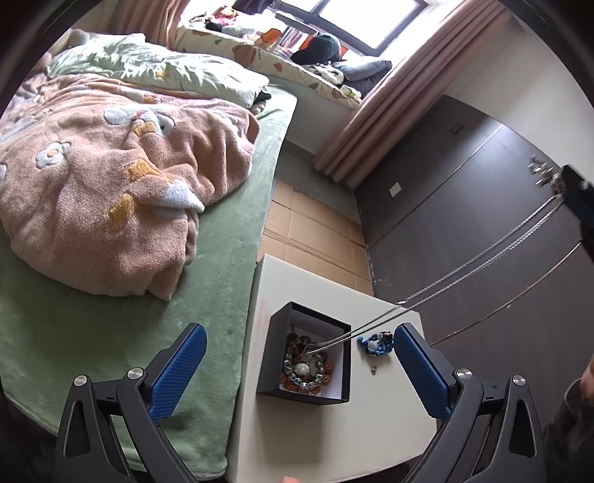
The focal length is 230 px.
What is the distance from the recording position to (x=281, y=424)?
0.761ft

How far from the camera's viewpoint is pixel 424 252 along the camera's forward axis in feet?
3.247

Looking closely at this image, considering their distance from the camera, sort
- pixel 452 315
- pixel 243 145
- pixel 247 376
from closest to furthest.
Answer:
1. pixel 247 376
2. pixel 243 145
3. pixel 452 315

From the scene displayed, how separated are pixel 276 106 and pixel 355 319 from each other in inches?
38.21

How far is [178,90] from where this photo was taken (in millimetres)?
479

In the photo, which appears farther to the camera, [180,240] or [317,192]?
[317,192]

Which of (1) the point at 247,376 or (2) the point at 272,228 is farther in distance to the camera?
(2) the point at 272,228

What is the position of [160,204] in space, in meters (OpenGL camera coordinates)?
(-0.165, 0.064, -0.232)

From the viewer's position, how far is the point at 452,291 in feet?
2.538

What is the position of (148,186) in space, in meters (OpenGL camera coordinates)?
(-0.171, 0.082, -0.211)

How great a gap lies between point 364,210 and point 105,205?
1.625 metres

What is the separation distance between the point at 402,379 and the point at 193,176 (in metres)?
0.531

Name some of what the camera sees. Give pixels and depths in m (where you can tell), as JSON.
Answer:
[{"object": "blue bracelet", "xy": [375, 342]}, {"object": "white table", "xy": [334, 438], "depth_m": 0.248}, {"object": "green bed", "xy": [111, 316], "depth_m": 0.194}, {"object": "dark wall", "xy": [464, 223], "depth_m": 0.816}, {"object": "pink blanket", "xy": [111, 178], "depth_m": 0.190}, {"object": "chain", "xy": [468, 274]}]

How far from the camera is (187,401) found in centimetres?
19.2

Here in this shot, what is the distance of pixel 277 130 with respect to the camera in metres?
0.726

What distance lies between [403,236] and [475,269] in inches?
19.91

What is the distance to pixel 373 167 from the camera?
1.592m

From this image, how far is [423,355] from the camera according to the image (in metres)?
0.080
